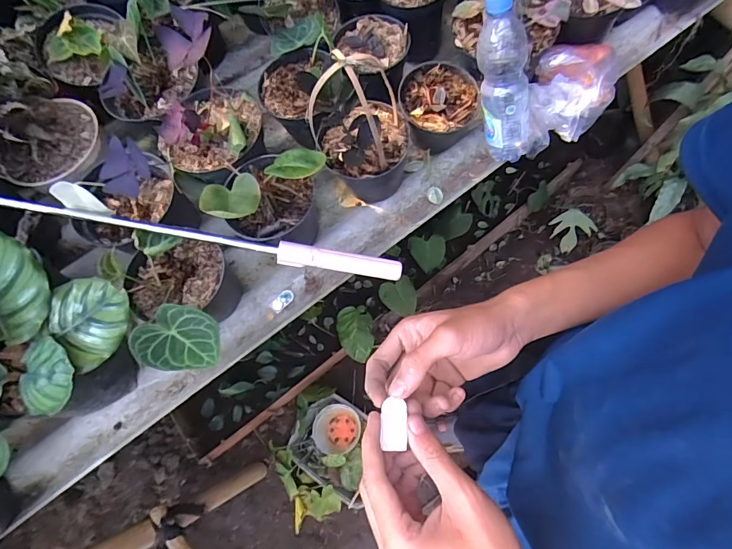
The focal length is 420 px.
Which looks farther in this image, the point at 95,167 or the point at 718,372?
the point at 95,167

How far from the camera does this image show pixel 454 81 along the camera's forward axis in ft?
2.056

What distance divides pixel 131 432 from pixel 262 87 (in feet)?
1.740

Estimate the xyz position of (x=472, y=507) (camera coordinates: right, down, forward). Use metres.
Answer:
(0.071, 0.152, 0.269)

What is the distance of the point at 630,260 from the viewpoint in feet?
1.195

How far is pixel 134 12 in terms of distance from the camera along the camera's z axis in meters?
0.631

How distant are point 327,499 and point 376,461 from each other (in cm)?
114.1

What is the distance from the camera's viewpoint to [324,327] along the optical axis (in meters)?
1.460

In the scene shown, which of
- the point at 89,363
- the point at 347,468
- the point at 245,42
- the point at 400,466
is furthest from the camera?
the point at 347,468

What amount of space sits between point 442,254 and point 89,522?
140.0 centimetres

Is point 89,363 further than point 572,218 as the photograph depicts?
No

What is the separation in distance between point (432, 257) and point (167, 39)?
1.090 meters

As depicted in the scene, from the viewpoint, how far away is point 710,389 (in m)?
0.192

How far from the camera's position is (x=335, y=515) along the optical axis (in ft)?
4.316

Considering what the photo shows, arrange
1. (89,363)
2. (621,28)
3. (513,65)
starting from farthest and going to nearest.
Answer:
(621,28) → (513,65) → (89,363)

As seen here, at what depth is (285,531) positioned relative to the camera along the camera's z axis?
4.360ft

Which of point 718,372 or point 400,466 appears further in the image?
point 400,466

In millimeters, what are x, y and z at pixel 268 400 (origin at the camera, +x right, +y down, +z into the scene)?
(-322, 423, 1447)

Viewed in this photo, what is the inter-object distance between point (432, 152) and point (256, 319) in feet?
1.246

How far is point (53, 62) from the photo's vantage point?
0.700m

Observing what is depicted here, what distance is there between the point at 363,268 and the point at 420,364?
0.289m

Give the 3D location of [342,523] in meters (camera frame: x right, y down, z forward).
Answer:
(-0.067, 0.776, 1.322)

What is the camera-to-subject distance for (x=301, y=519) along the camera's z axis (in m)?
1.308
